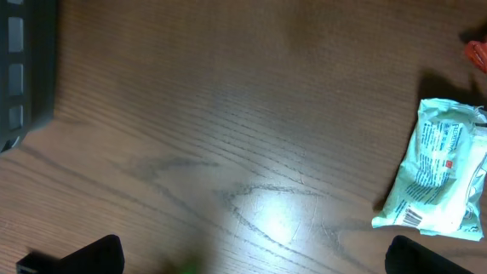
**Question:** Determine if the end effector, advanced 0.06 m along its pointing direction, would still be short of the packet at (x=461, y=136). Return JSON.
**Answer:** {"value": true}

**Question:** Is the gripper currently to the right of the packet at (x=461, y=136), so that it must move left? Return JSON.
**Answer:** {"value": false}

